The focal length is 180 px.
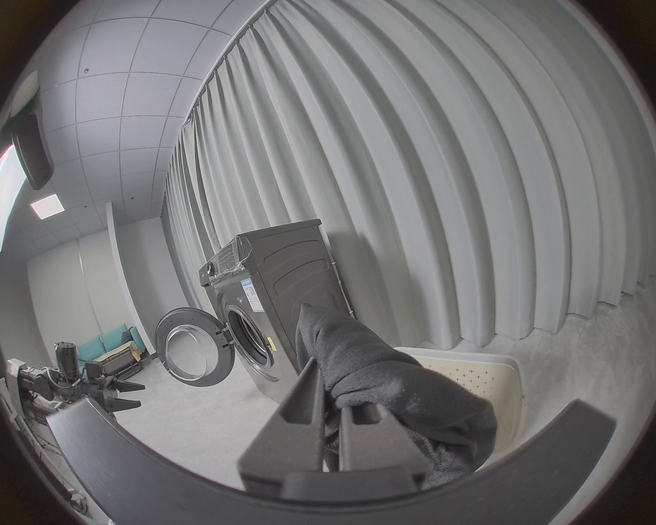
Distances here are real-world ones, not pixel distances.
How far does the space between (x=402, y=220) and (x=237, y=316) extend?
3.008 ft

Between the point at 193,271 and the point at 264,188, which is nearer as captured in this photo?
the point at 264,188

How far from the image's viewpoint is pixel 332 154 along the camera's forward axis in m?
0.82

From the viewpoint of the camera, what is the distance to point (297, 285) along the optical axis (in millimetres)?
613

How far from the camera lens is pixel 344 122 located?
0.74 m

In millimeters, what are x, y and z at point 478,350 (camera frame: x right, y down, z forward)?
(735, 435, 652)

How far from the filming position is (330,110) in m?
0.72

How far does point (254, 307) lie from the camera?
53.1cm

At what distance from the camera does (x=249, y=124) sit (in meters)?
1.05

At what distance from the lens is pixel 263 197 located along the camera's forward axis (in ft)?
3.73

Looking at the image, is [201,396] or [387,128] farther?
[201,396]

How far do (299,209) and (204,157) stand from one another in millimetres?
1455

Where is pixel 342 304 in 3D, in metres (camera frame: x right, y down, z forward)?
(0.060, 0.195, 0.789)

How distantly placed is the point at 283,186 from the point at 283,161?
0.17 m

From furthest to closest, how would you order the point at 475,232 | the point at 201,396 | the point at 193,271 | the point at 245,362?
the point at 193,271 → the point at 201,396 → the point at 245,362 → the point at 475,232

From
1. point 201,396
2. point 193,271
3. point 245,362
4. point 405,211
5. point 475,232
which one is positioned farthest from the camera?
point 193,271

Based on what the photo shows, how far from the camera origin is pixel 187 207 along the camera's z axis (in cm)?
169.4

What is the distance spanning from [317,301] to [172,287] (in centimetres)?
452.5

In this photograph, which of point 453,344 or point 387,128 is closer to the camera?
point 387,128

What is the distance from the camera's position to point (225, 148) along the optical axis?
4.159 ft

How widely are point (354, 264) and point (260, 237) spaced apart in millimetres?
543

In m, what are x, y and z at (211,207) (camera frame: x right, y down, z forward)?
(-1.171, -0.541, 1.532)

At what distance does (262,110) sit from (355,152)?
79.5 cm
